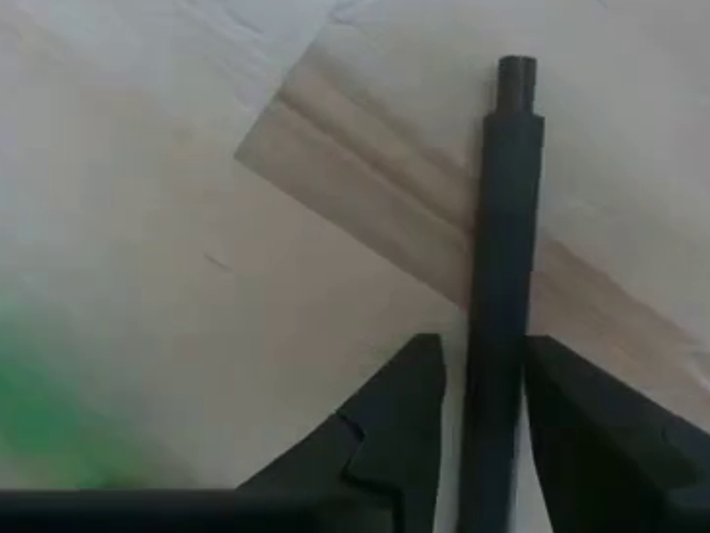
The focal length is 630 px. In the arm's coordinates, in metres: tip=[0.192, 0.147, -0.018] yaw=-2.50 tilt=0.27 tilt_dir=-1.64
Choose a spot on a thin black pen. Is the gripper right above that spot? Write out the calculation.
Thin black pen: at (499, 268)
Where the gripper would land: (484, 360)
Offset right in the picture: about 0.001 m
Offset up in the picture: about 0.017 m
Picture right, in the arm's axes = (cos(yaw), sin(yaw)) = (cos(-2.50), sin(-2.50)) = (-0.801, -0.598)
Picture up, in the arm's axes = (-sin(yaw), cos(yaw)) = (0.598, -0.801)
Move = offset right * picture right + offset up * picture up = 0.001 * (-0.801, -0.598) + 0.017 * (0.598, -0.801) = (0.009, -0.014) m
New position = tip + move = (0.192, 0.147) + (0.009, -0.014) = (0.201, 0.133) m
Length of the move = sqrt(0.009^2 + (-0.014)^2) = 0.017 m
Lined up (within 0.02 m)? 0.017 < 0.02, so yes
